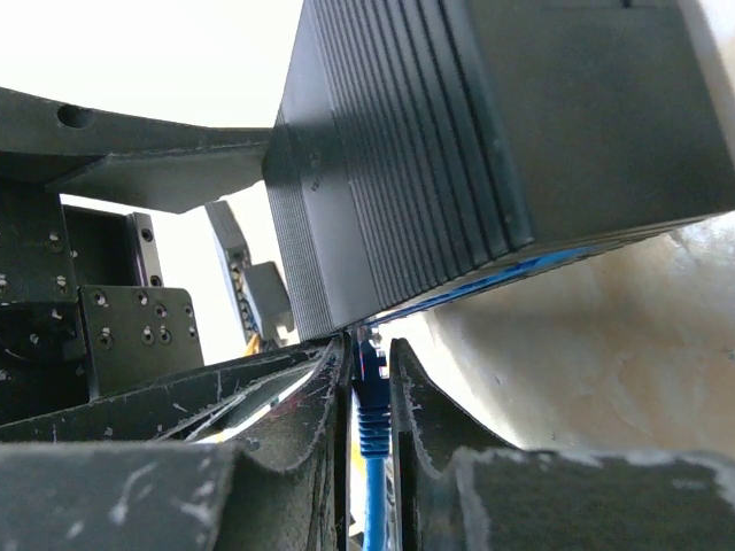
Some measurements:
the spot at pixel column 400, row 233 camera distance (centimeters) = 8.2
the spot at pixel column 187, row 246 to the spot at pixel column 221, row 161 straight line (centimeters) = 62.9
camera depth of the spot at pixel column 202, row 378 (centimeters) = 14.9
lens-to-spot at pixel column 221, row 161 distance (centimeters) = 17.3
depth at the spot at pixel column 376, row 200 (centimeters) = 8.8
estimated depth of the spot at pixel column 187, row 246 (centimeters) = 76.2
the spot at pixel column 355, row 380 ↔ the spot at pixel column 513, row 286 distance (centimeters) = 4.0
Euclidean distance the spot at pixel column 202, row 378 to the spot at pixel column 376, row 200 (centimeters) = 9.1
